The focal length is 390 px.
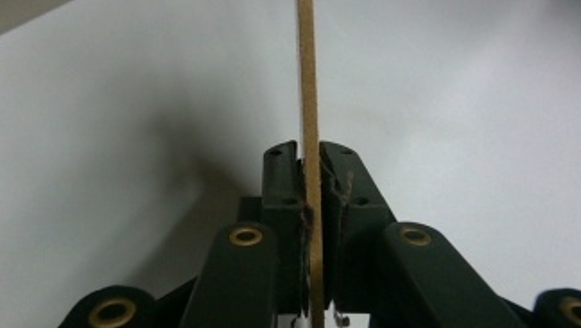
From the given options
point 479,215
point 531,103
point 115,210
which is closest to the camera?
point 115,210

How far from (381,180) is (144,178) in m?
0.09

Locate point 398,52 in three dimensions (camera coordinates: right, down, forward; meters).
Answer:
(0.052, -0.054, 0.191)

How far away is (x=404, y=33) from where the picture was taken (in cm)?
19.8

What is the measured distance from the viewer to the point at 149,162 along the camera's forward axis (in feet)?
0.45

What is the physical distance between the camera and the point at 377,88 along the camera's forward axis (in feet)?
0.58

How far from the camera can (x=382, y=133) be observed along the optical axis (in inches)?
6.58

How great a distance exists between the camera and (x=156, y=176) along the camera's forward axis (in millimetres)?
137

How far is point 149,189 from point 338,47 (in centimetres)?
10.8

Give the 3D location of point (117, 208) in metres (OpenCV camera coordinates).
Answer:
(-0.059, 0.015, 0.129)

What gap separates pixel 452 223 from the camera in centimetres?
15.6

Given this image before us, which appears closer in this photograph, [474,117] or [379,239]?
[379,239]

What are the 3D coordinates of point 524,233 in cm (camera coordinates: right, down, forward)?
(9.4, 2.8, 16.1)

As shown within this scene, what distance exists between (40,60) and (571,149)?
23.5 cm

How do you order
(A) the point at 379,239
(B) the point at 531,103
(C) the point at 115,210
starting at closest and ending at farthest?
(A) the point at 379,239 < (C) the point at 115,210 < (B) the point at 531,103

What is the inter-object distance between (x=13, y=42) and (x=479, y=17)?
8.93 inches

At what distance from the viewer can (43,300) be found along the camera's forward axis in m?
0.11

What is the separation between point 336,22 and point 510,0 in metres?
0.12

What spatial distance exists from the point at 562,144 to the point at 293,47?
5.29 inches

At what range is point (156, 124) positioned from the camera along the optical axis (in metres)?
0.14

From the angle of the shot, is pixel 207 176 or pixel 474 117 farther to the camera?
pixel 474 117

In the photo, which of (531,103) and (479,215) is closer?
(479,215)

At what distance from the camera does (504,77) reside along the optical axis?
0.657 feet
